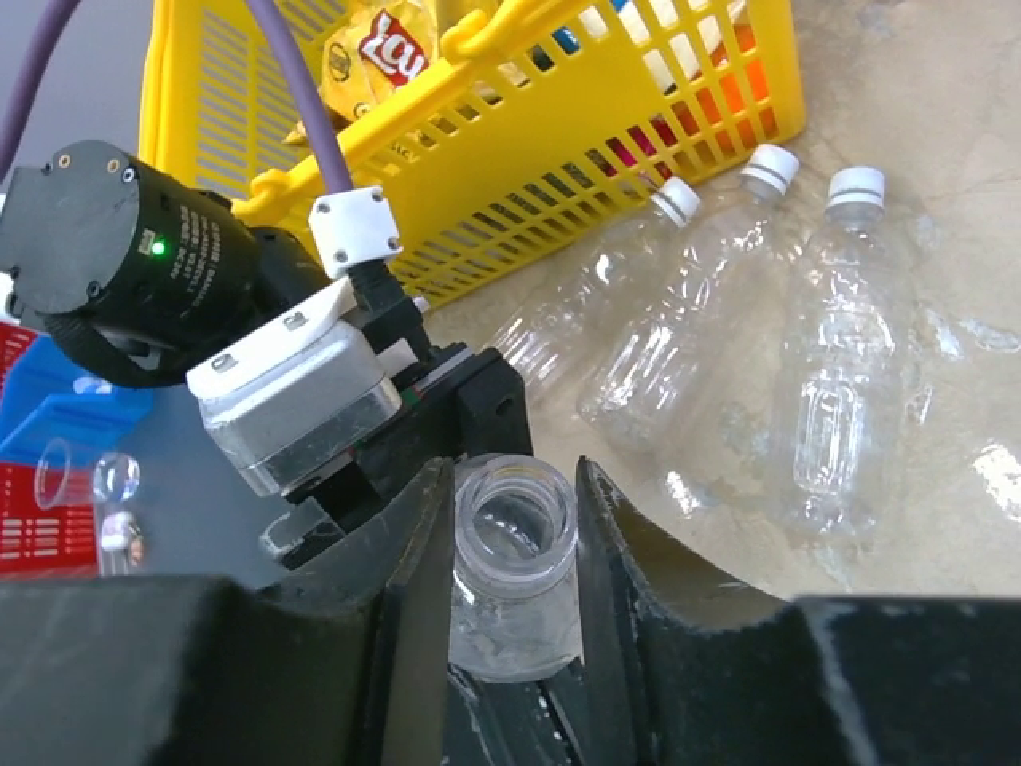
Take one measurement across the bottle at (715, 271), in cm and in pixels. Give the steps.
True span ≈ 22.5 cm
Opposite edges: (612, 442), (788, 153)
Span in the image = √((788 − 612)² + (442 − 153)²) = 338 px
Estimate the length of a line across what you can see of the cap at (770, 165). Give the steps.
True span ≈ 2.9 cm
Opposite edges: (752, 156), (793, 177)
Span in the image = √((793 − 752)² + (177 − 156)²) = 46 px
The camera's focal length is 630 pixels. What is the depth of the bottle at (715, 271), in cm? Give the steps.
Depth = focal length × true span ÷ span in the image = 630 × 22.5 ÷ 338 = 41.9 cm
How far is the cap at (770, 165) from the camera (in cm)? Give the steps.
Depth = focal length × true span ÷ span in the image = 630 × 2.9 ÷ 46 = 39.7 cm
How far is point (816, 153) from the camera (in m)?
0.423
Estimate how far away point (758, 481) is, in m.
0.403
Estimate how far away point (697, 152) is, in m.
0.420
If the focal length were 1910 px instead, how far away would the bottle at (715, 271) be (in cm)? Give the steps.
Depth = focal length × true span ÷ span in the image = 1910 × 22.5 ÷ 338 = 127.1 cm
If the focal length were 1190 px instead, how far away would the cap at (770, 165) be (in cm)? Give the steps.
Depth = focal length × true span ÷ span in the image = 1190 × 2.9 ÷ 46 = 75.0 cm
